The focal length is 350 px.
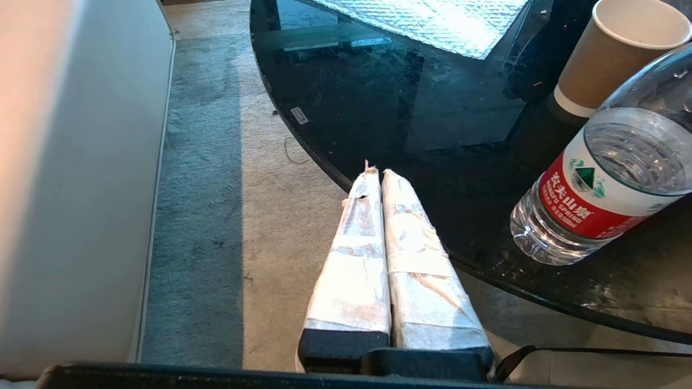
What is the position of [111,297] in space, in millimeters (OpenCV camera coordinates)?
(-309, 128, 458)

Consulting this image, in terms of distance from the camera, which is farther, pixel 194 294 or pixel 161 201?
pixel 161 201

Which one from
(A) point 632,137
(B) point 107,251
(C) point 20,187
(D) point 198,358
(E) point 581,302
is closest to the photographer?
(A) point 632,137

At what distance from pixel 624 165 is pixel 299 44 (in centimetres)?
36.9

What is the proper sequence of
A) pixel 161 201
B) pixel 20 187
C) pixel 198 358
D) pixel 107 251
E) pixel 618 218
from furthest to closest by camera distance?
pixel 161 201 → pixel 198 358 → pixel 107 251 → pixel 20 187 → pixel 618 218

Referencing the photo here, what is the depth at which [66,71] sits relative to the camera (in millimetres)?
439

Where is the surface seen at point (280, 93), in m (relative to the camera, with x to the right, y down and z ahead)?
(-0.074, -0.120, 0.391)

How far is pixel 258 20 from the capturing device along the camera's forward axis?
460 mm

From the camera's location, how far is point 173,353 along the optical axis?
65.4 cm

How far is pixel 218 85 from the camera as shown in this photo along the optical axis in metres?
1.012

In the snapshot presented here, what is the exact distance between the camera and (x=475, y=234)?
0.303 meters

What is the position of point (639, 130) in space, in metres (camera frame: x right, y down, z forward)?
(0.147, -0.035, 0.174)

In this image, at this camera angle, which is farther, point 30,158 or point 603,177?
point 30,158

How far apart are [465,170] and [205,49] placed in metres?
1.041

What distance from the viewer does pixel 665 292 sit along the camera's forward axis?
27.9 centimetres

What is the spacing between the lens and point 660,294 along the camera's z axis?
0.279 metres

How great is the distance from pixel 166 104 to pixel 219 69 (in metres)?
0.355

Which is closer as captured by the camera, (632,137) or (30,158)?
(632,137)

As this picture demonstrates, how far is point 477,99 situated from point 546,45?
0.460 ft

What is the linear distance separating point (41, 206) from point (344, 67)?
0.360m

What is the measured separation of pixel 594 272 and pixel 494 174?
0.116 meters

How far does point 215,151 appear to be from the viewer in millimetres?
894

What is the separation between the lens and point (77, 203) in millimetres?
417
